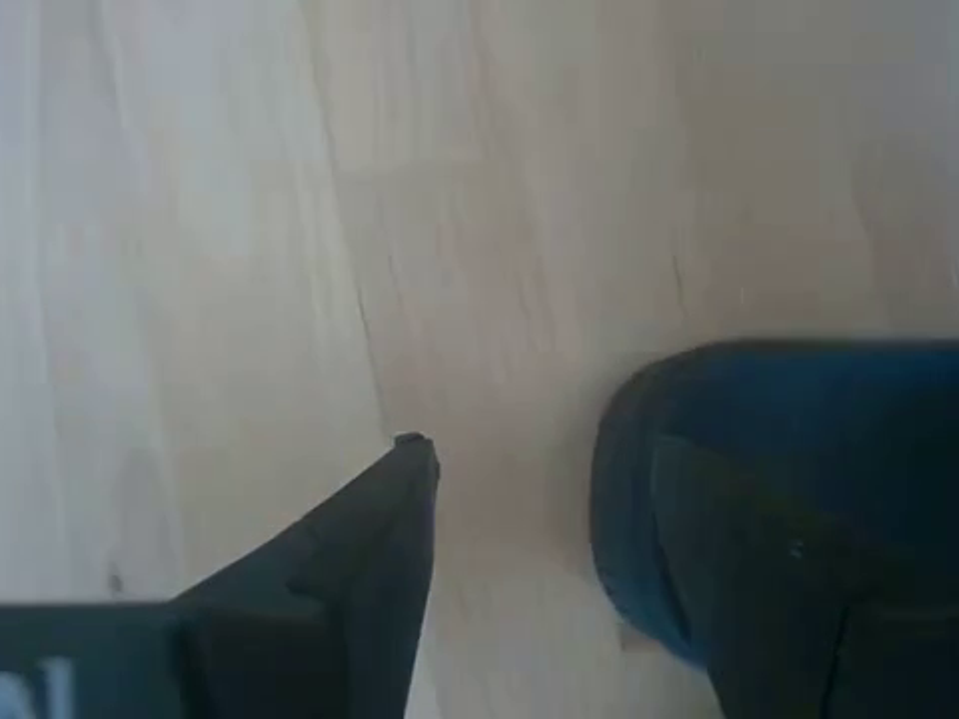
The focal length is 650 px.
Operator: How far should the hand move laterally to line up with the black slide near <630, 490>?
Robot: Right 0.9in
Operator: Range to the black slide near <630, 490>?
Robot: 6.0in
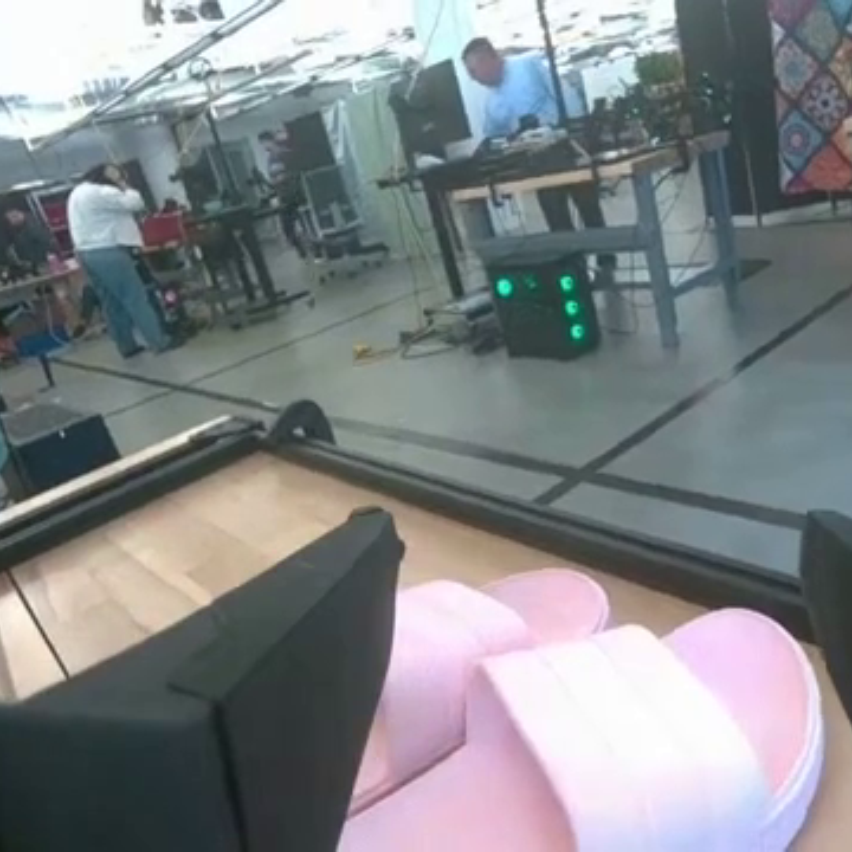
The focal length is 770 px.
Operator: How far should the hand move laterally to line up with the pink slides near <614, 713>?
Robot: Right 0.6in
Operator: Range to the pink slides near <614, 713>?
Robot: 10.1in
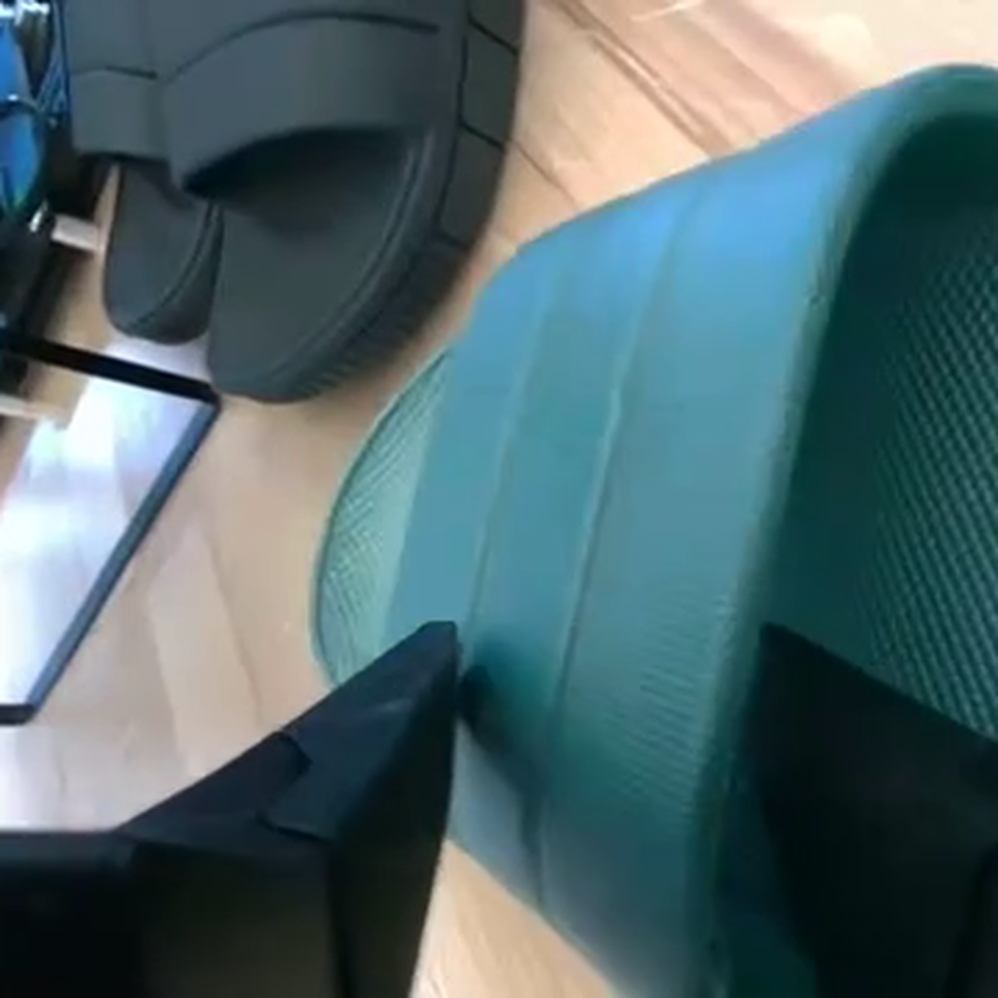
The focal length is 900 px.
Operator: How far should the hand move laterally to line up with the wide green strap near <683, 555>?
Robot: Right 0.2in
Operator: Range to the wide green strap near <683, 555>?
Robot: 3.4in
